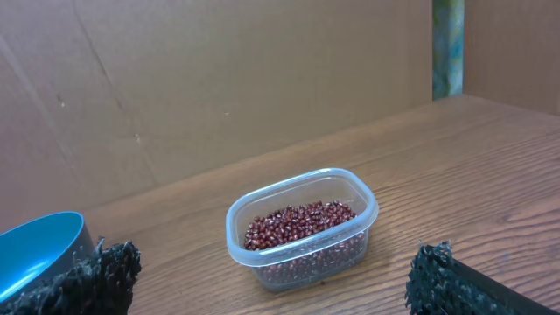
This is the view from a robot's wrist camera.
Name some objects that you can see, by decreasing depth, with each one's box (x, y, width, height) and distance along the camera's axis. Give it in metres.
1. blue bowl: [0, 212, 93, 93]; 0.374 m
2. clear plastic container: [226, 168, 153, 123]; 0.275 m

